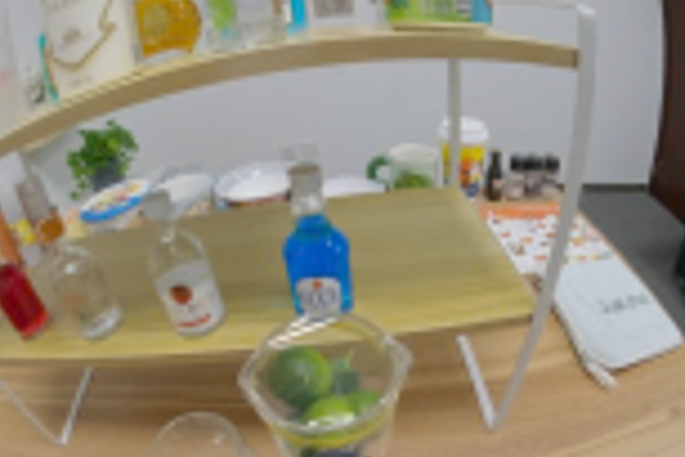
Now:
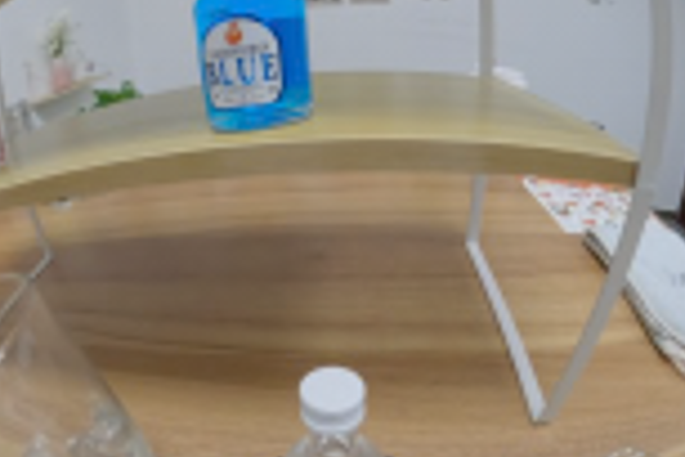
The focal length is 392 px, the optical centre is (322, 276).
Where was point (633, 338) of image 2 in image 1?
[565, 361]
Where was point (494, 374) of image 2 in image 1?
[462, 398]
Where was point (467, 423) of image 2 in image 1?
[447, 432]
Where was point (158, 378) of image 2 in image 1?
[246, 427]
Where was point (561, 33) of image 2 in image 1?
[523, 27]
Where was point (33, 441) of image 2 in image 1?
out of view
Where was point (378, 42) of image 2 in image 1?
hidden
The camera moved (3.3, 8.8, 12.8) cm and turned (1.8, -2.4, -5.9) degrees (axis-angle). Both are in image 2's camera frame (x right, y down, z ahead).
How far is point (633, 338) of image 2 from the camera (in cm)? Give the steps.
Match in image 1: (565, 361)
Lens distortion: too large to triangulate
Estimated depth ≈ 23.5 cm
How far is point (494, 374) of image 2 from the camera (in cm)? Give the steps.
Match in image 1: (462, 398)
Lens distortion: too large to triangulate
Estimated depth ≈ 23.0 cm
